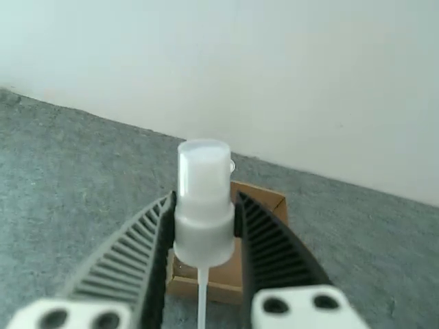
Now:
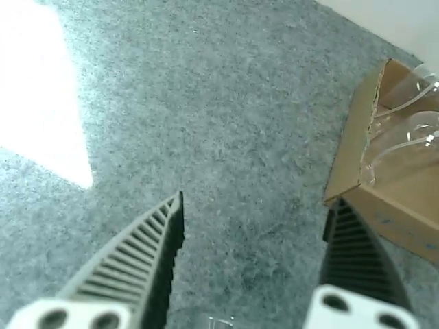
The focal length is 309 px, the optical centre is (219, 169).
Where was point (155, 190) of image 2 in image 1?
out of view
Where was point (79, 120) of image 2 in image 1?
out of view
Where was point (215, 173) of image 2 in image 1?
hidden
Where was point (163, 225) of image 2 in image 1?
on the gripper
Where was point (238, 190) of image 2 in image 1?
hidden
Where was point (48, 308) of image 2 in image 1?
on the gripper
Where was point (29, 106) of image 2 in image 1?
out of view
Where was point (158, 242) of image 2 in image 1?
on the gripper
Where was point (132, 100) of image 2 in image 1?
out of view
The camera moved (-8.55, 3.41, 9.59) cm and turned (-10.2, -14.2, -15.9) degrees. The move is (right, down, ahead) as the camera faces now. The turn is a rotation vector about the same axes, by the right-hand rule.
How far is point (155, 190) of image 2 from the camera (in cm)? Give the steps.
In image 1: out of view, so can't triangulate
Depth ≈ 23.3 cm
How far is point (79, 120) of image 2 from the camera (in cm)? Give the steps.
In image 1: out of view, so can't triangulate
Depth ≈ 24.0 cm
